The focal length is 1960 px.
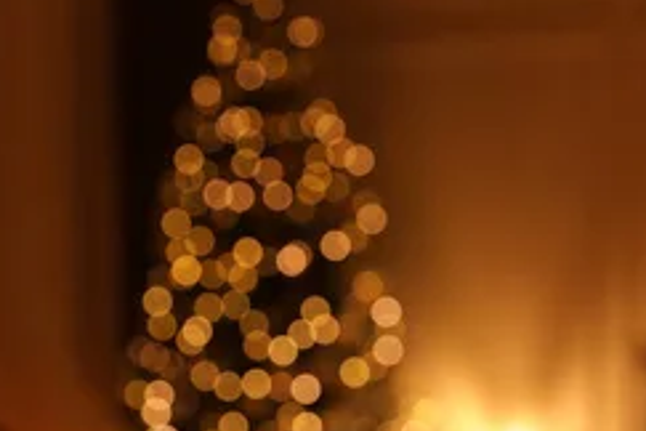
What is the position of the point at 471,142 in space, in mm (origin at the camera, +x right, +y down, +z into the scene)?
(538, -265, 7103)

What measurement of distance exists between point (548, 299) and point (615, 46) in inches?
36.0

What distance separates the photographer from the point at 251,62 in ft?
22.8

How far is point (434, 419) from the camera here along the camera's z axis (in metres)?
7.12

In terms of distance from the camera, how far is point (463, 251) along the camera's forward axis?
280 inches

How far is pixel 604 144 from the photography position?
22.0ft

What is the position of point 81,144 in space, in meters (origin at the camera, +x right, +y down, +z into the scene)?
(-0.91, -0.26, 7.52)

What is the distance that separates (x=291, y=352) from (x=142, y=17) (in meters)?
1.49

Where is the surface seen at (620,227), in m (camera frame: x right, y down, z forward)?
(1.01, 0.04, 6.64)

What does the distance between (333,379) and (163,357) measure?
595mm

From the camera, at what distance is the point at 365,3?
740 centimetres

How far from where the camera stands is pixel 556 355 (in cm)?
684

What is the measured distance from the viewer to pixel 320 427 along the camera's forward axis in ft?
22.1

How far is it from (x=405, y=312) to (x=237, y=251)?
0.78 meters

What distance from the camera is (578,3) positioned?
22.3 feet

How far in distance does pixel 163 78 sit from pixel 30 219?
0.73m

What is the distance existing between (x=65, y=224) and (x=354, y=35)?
130 cm

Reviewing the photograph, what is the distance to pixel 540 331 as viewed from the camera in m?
6.89
